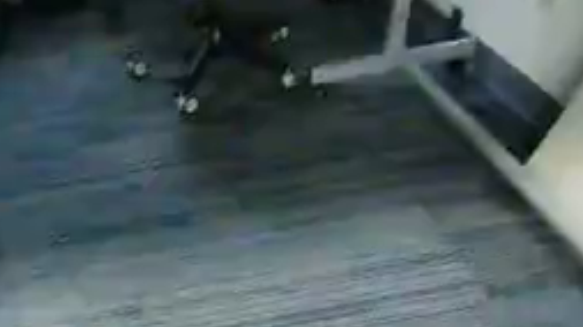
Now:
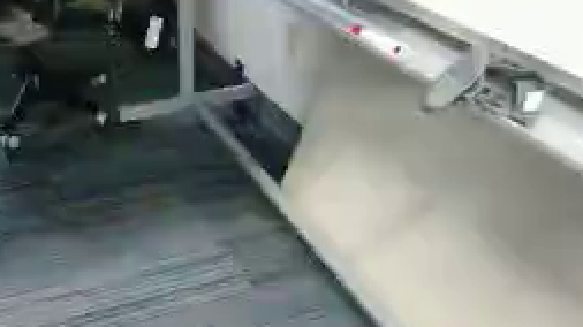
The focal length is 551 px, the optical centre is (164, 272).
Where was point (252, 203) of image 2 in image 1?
[486, 190]
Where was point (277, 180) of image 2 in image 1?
[522, 163]
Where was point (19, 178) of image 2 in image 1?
[201, 147]
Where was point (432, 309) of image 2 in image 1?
out of view
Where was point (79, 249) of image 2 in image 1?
[273, 235]
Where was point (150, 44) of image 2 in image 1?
out of view
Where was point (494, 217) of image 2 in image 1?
out of view
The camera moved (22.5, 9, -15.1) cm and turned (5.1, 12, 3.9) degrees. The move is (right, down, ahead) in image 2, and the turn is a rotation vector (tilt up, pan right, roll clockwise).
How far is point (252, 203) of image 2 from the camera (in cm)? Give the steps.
Same point in image 1: (486, 190)
Lens distortion: small
Corrected for the turn = (486, 190) rotated by (-5.1, -12, -3.9) degrees = (340, 229)
Shift in x = 340 - 252 = 88 px
Pixels from centre = 340 - 164 = 176 px
Depth = (focal length * move right - pixels from centre * move ahead) / shift = (551 * 22.5 - 176 * (-15.1)) / 88 = (12397.5 - (-2657.6)) / 88 = 15055.1 / 88 = 171.1 cm
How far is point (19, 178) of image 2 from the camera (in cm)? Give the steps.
Same point in image 1: (201, 147)
Lens distortion: small
Corrected for the turn = (201, 147) rotated by (-5.1, -12, -3.9) degrees = (78, 199)
Shift in x = 78 - 19 = 59 px
Pixels from centre = 78 - 164 = -86 px
Depth = (focal length * move right - pixels from centre * move ahead) / shift = (551 * 22.5 - (-86) * (-15.1)) / 59 = (12397.5 - 1298.6) / 59 = 11098.9 / 59 = 188.1 cm
